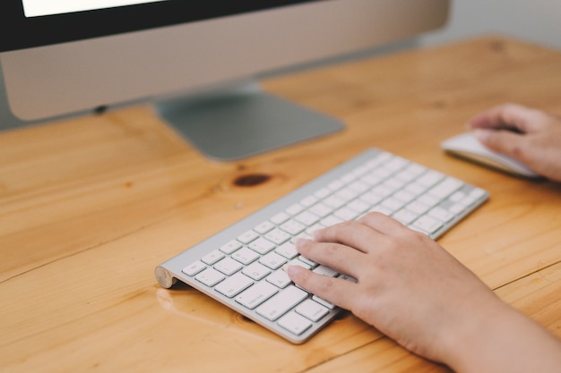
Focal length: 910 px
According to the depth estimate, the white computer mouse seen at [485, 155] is 84.7cm from the camera.
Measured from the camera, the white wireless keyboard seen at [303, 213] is 74.8cm away.
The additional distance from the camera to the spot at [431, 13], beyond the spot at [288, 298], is 34.6cm.
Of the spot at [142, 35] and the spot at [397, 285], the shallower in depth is the spot at [397, 285].
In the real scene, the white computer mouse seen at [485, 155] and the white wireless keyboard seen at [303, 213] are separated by 20.5cm, point to point.
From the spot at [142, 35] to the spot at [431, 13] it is 35.1cm.
